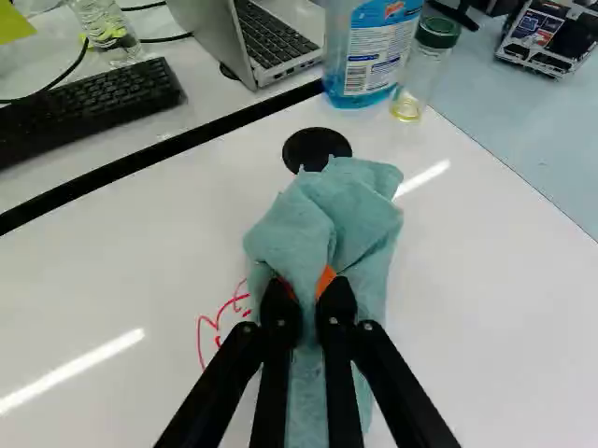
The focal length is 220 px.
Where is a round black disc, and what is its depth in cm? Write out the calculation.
Pixel: (317, 146)
Endpoints: (282, 153), (349, 145)
Span in the image = √((349 − 282)² + (153 − 145)²) = 67 px
Actual span ≈ 8.8 cm
Distance = focal length × actual span ÷ span in the image = 220 × 8.8 ÷ 67 = 28.9 cm
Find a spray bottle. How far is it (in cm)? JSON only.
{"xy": [369, 55], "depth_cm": 26.3}
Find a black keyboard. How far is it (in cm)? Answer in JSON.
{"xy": [89, 106], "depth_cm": 28.6}
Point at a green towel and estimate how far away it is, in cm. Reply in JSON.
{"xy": [327, 215], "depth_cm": 16.9}
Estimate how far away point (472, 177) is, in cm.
27.4
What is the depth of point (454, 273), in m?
0.223
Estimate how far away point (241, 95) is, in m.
0.334
